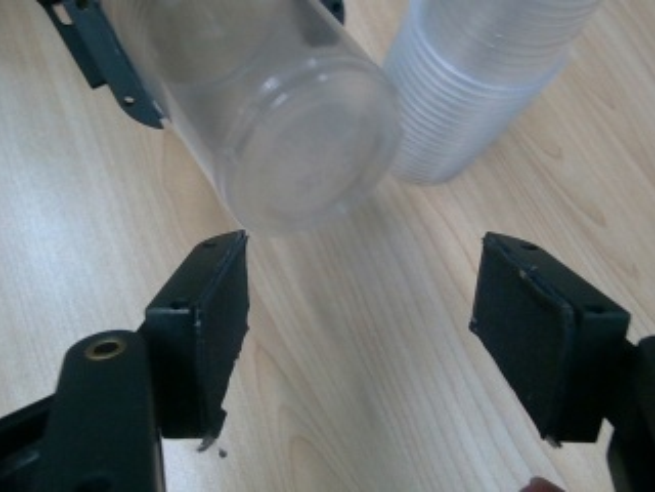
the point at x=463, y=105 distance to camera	19 cm
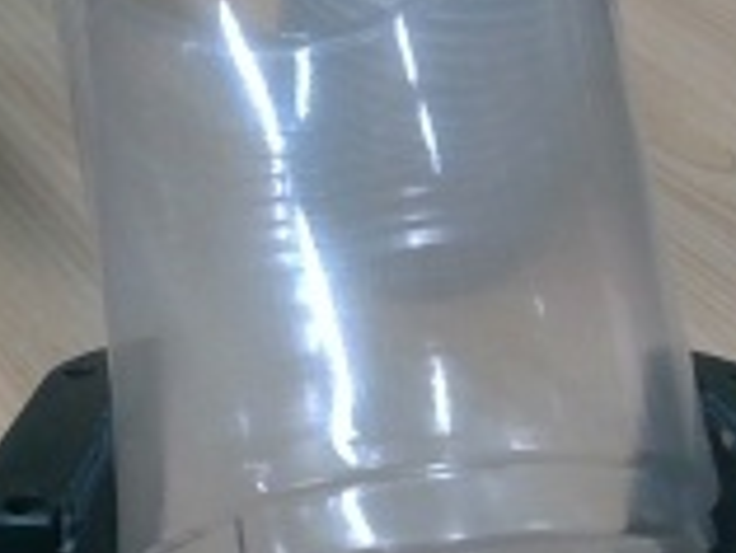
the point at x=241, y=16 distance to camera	8 cm
